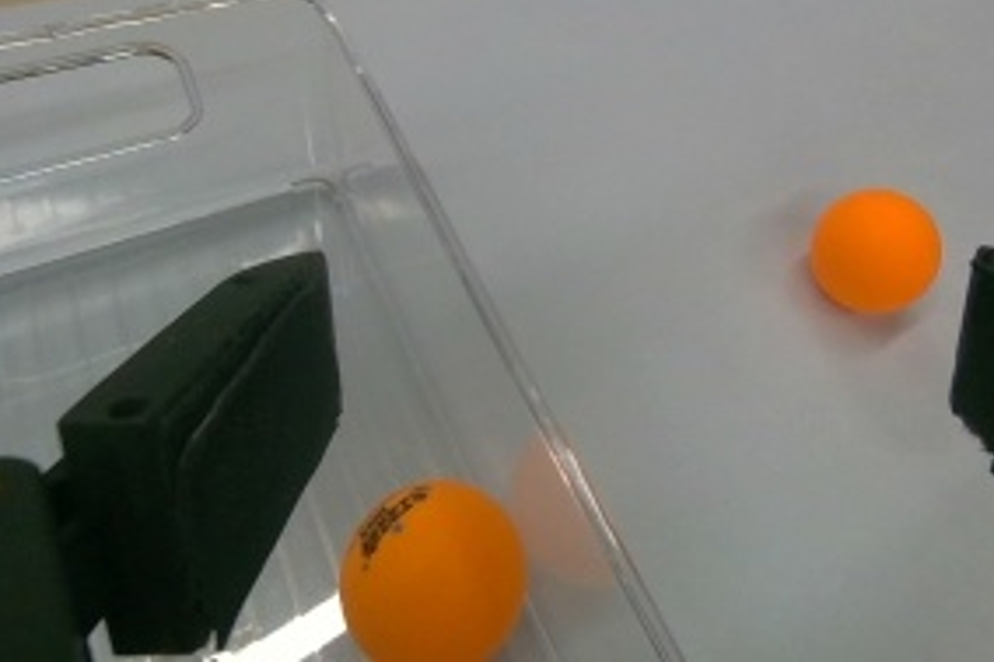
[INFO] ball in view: Yes
